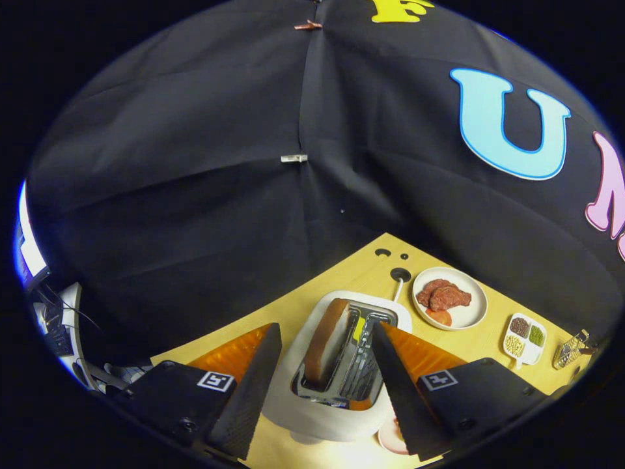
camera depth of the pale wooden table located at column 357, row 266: 55 centimeters
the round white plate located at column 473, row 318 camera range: 35 centimeters
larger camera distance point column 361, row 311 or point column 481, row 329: point column 481, row 329
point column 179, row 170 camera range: 48 centimeters
